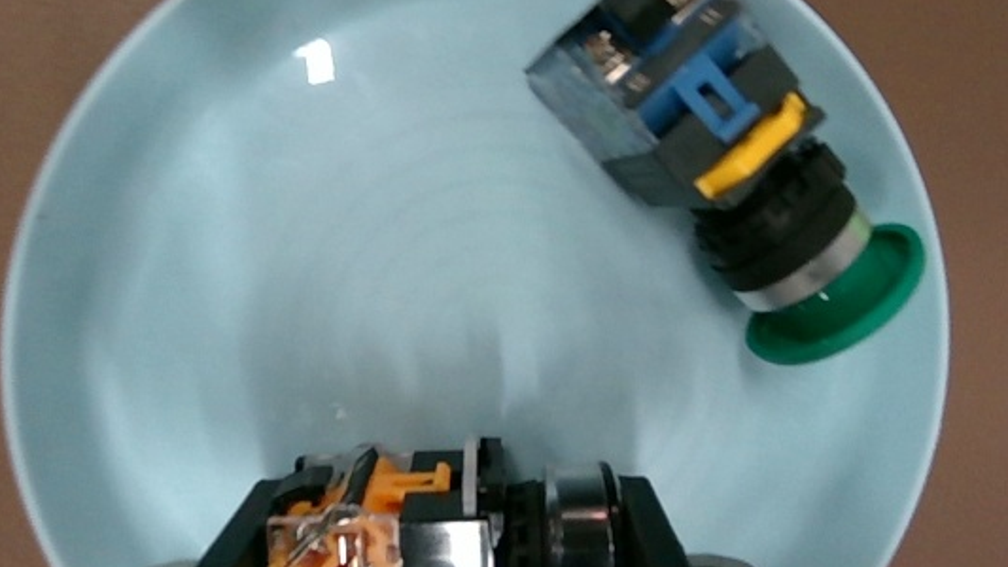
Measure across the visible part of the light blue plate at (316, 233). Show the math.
Real size ≈ 17.6 cm
Edge pixels: (16, 250), (937, 240)
Size in the image = sqrt((937 - 16)^2 + (250 - 240)^2) = 921 px
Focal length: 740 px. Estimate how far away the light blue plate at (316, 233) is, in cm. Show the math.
Distance = focal length * real size / size in the image = 740 * 17.6 / 921 = 14.1 cm
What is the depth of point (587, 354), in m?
0.163
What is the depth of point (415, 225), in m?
0.157
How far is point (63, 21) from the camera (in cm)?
14.9
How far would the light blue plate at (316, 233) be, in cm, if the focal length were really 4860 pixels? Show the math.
Distance = focal length * real size / size in the image = 4860 * 17.6 / 921 = 92.9 cm
